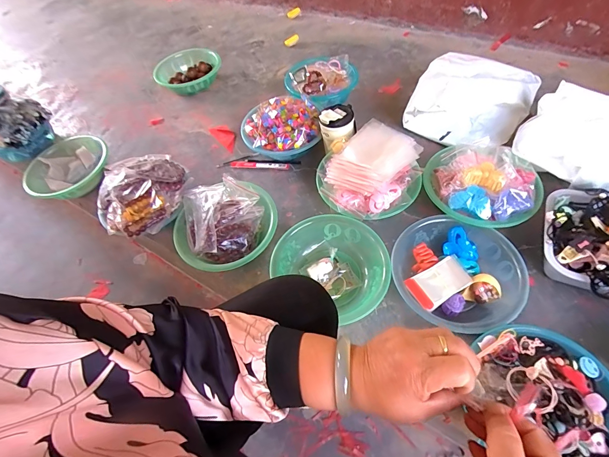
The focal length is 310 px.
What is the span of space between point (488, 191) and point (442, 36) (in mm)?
832

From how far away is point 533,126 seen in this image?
2.512 feet

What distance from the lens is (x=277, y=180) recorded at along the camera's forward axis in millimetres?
873

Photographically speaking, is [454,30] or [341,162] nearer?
[341,162]

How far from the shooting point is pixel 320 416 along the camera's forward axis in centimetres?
71.5

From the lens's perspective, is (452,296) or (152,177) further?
(152,177)

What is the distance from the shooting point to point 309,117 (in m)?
0.861

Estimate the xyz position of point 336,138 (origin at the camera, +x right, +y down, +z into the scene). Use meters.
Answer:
(0.080, -0.223, 0.780)

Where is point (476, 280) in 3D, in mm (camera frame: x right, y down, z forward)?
(335, 102, 612)

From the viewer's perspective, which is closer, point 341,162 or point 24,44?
point 341,162

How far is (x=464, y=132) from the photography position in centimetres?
86.7

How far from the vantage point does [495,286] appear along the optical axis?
599 mm

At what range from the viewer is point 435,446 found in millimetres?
657

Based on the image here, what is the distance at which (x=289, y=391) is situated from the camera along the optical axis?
0.329 meters

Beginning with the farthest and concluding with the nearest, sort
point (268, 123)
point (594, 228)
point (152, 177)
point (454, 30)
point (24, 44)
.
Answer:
point (24, 44)
point (454, 30)
point (268, 123)
point (152, 177)
point (594, 228)

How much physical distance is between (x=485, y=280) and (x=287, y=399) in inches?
18.41

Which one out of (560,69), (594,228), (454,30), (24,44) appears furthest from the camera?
(24,44)

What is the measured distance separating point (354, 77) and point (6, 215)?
57.88 inches

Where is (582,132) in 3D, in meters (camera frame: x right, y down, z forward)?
(0.631, -0.218, 0.713)

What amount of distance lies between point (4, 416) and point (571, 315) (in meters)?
0.805

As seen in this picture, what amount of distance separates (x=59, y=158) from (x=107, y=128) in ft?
0.678

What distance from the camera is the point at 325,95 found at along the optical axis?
93.6cm

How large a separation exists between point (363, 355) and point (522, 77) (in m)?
0.962
